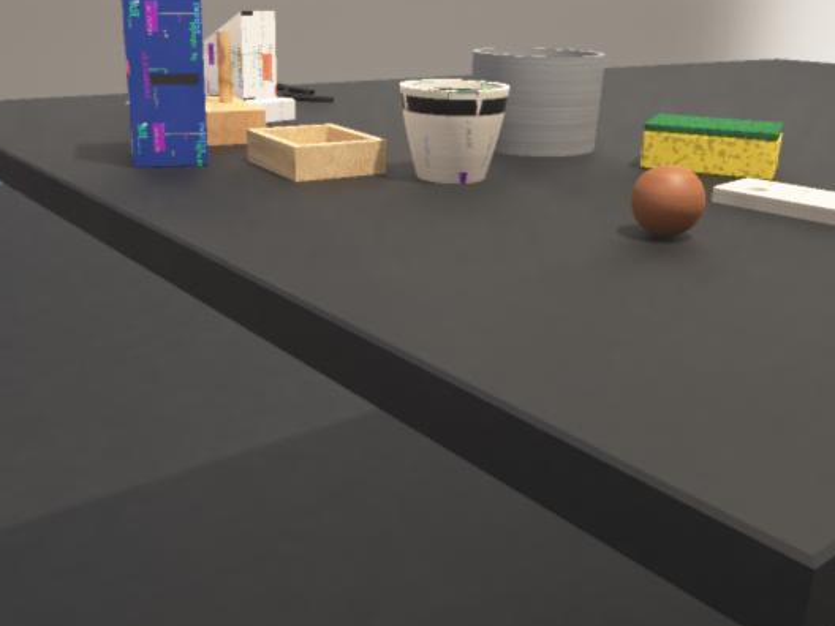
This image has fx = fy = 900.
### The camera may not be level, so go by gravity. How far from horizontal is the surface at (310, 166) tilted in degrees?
90°

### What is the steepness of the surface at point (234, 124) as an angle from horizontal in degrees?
90°

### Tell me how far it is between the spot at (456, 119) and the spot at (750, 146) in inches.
8.9 inches

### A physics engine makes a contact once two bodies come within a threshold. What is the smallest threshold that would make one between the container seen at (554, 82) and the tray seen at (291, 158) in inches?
4.9 inches

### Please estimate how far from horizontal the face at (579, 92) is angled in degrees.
88°

